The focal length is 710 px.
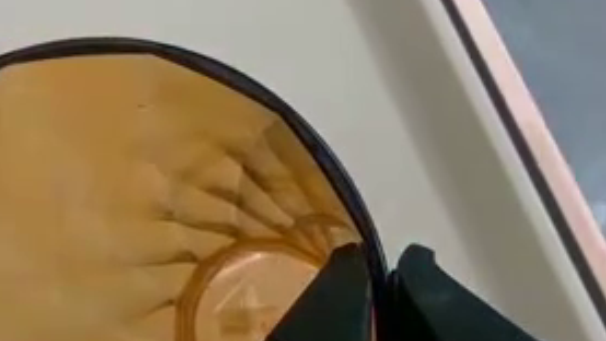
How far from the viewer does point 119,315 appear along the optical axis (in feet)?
0.457

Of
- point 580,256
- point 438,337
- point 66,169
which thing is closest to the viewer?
point 438,337

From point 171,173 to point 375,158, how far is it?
19.1 centimetres

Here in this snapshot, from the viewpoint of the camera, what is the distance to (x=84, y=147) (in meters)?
0.139

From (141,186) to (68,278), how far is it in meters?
0.022

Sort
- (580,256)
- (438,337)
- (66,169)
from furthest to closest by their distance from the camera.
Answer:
(580,256)
(66,169)
(438,337)

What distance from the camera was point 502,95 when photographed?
321mm

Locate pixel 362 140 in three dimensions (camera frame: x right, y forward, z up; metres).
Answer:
(0.027, 0.325, 0.013)

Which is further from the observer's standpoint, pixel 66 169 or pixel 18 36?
pixel 18 36

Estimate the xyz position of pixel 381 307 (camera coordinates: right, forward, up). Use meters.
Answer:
(0.010, 0.094, -0.018)

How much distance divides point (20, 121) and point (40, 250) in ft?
0.082

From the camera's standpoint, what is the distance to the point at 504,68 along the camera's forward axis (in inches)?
13.13

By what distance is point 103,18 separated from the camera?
329mm

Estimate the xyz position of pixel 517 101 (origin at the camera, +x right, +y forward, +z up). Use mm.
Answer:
(99, 325, 32)

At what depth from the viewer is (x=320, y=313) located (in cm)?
8.2

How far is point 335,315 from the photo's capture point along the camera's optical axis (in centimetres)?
8.1

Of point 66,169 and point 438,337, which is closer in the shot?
point 438,337

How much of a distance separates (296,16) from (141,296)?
0.222 m

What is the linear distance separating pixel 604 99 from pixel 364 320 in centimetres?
123.8

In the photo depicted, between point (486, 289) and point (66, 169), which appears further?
point (486, 289)

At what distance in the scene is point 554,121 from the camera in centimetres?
118.3

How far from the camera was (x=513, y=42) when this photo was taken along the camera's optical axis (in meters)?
1.216
